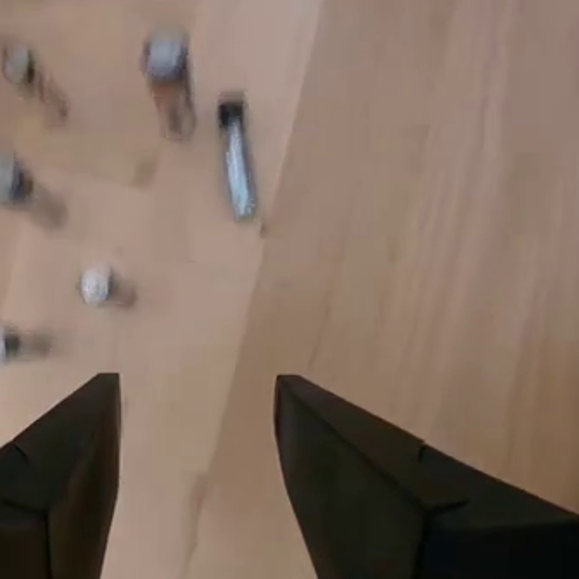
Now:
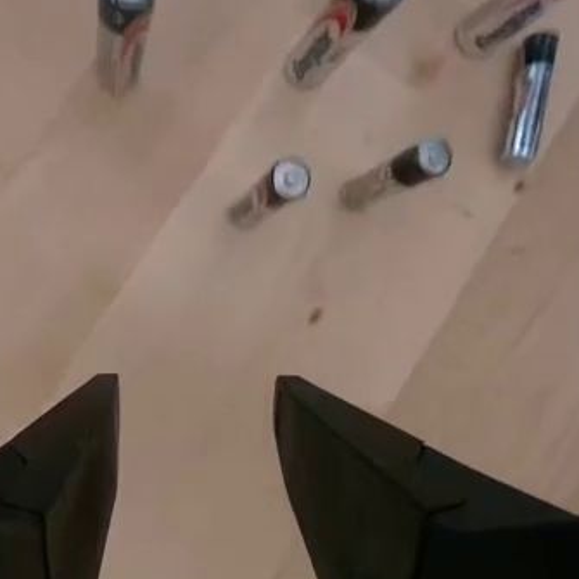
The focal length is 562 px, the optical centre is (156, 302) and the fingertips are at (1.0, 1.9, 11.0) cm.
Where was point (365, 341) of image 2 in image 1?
[175, 411]
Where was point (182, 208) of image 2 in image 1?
out of view
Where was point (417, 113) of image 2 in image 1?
[153, 207]
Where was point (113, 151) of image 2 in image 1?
out of view
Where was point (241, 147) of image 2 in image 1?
[24, 294]
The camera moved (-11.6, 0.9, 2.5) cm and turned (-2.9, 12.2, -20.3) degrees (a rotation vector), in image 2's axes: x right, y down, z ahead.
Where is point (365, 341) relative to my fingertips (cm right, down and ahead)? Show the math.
Same point in image 1: (175, 411)
Lens distortion: small
With the camera's turn undone = (175, 411) rotated by (2.9, -12.2, 20.3) degrees = (22, 363)
Shift in x = 22 − 365 = -343 px
Pixels from centre = 22 − 156 = -134 px
Depth = (focal length × move right − pixels from centre × move ahead) ÷ shift = (562 × (-11.6) − (-134) × 2.5) ÷ (-343) = (-6519.2 − (-335)) ÷ (-343) = -6184.2 ÷ (-343) = 18.0 cm
Right of the camera = (x − centre x) × depth ÷ focal length = (365 − 156) × 18.0 ÷ 562 = 6.7 cm
Down from the camera = (y − centre y) × depth ÷ focal length = (341 − 302) × 18.0 ÷ 562 = 1.2 cm
Offset = (right, down, depth) − fingertips = (6.7, 1.2, 18.0) − (1.0, 1.9, 11.0) = (5.7, -0.7, 7.0) cm
Between the fingers? no
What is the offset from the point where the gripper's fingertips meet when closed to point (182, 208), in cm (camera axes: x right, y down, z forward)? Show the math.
Same point in image 1: out of view, so can't triangulate
Depth by eye ≈ 17.3 cm
Right of the camera = (x − centre x) × depth ÷ focal length = (182 − 156) × 17.3 ÷ 562 = 0.8 cm
Down from the camera = (y − centre y) × depth ÷ focal length = (208 − 302) × 17.3 ÷ 562 = -2.9 cm
Offset = (right, down, depth) − fingertips = (0.8, -2.9, 17.3) − (1.0, 1.9, 11.0) = (-0.2, -4.8, 6.3) cm
Between the fingers? no
